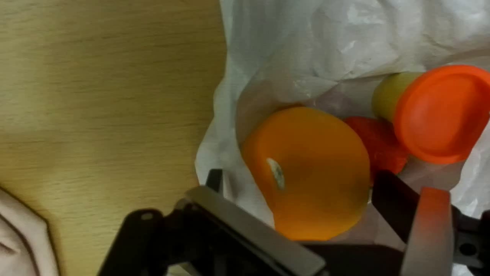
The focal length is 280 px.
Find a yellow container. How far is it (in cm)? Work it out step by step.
Location: (442, 113)
Edge pixels: (431, 69), (431, 161)
Span in pixels = 161 - 69 = 92 px
Physical span: about 4.8 cm
Depth = focal length * physical span / span in pixels = 280 * 4.8 / 92 = 14.6 cm
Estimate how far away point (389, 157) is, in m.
0.167
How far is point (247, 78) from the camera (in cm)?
17.5
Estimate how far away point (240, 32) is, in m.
0.177
